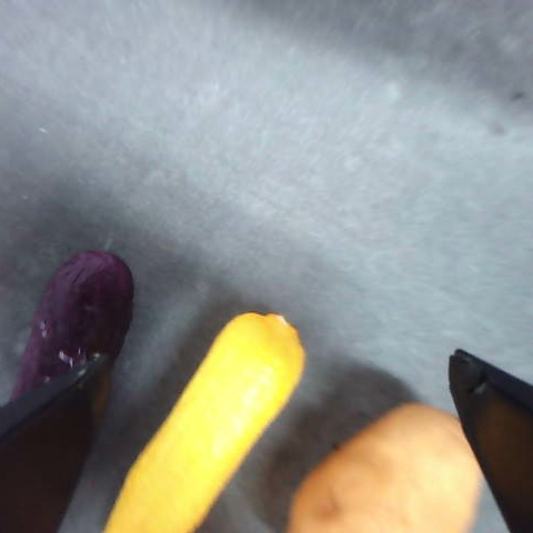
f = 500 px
the eggplant left-right relation to gripper:
left
required lateral move for the potato:
right
the eggplant distance along gripper axis:
10.1 centimetres
lens-to-potato distance:
5.7 centimetres
